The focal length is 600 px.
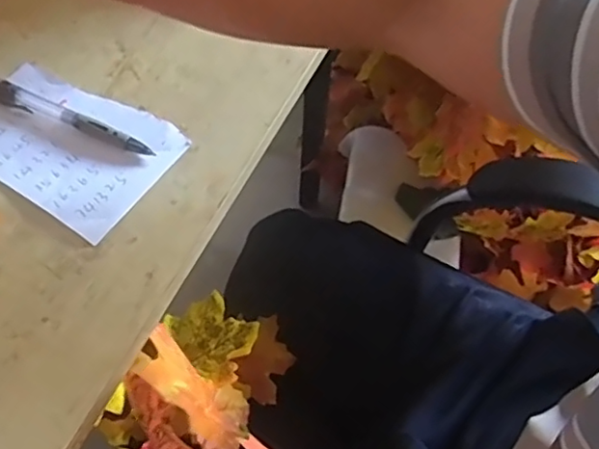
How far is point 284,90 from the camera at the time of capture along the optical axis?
41.1 centimetres

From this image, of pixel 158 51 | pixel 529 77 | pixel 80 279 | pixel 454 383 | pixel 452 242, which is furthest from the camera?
pixel 452 242

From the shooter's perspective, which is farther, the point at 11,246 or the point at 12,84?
the point at 12,84

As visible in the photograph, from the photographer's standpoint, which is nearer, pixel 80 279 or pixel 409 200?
pixel 80 279

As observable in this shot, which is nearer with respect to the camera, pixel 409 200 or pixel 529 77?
pixel 529 77

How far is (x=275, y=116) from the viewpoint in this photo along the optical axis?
0.404 metres

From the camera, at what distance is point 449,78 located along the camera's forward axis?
30.4 centimetres

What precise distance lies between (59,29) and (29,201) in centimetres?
15.5

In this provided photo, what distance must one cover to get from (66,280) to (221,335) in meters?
0.140

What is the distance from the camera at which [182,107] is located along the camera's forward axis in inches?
16.05

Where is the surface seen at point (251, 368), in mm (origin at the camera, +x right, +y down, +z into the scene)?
(-51, 153, 629)

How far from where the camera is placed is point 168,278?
34.8cm

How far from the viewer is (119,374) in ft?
1.050

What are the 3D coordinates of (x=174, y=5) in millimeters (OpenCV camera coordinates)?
(-63, -110, 310)

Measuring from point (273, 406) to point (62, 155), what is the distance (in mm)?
345

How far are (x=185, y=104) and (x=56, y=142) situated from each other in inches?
3.46

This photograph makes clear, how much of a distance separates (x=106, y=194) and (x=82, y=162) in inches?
1.21

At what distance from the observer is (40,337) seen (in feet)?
1.078

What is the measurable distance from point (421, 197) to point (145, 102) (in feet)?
2.090

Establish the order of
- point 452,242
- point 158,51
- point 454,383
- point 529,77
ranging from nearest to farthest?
1. point 529,77
2. point 158,51
3. point 454,383
4. point 452,242

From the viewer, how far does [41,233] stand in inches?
14.18

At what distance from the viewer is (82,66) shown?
428mm

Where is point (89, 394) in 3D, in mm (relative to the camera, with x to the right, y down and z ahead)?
(-112, 91, 313)
